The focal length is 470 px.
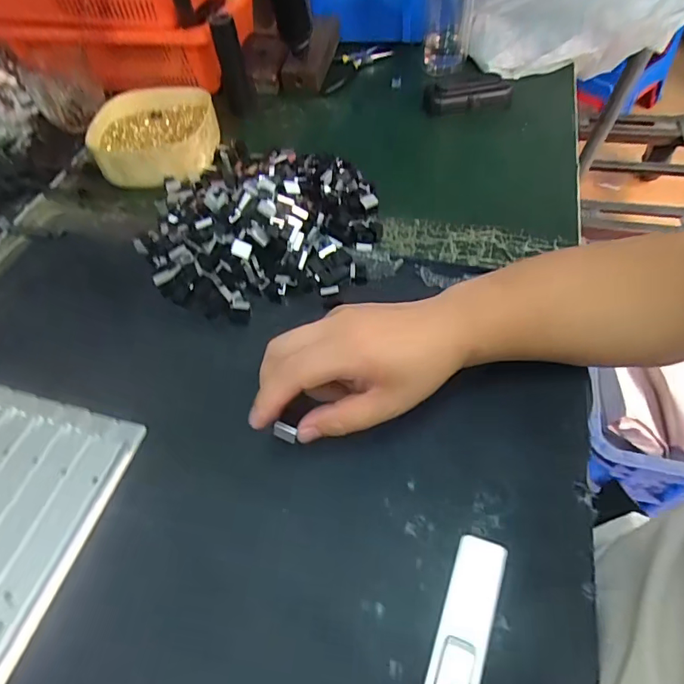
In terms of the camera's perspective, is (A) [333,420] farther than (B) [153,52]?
No

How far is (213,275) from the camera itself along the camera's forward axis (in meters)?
0.427

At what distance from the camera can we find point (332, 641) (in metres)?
0.276

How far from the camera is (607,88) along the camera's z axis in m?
1.659

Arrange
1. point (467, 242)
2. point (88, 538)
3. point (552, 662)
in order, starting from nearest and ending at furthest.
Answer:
1. point (552, 662)
2. point (88, 538)
3. point (467, 242)

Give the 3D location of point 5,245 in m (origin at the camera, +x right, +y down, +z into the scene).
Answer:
(-0.364, -0.105, 0.508)

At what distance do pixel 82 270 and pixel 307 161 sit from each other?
0.268m

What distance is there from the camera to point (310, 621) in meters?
0.282

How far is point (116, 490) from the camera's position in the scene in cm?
33.0

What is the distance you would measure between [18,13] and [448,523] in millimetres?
801

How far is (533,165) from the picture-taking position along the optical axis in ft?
3.076

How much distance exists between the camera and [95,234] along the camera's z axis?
0.512 meters

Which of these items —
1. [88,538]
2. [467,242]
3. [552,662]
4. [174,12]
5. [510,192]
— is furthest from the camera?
[510,192]

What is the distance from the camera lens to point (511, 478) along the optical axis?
0.317m

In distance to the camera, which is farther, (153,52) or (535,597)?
(153,52)

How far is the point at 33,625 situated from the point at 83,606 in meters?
0.028

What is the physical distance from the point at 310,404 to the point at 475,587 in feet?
0.484

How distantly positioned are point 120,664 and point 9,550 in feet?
0.342

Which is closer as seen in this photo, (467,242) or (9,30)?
(467,242)

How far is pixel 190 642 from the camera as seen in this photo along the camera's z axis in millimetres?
275

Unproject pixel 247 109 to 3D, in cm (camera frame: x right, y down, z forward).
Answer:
(-12.8, -31.7, 64.1)

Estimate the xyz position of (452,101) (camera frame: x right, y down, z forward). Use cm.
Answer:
(14.1, -30.7, 60.1)

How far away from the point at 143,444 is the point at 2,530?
9.8 centimetres
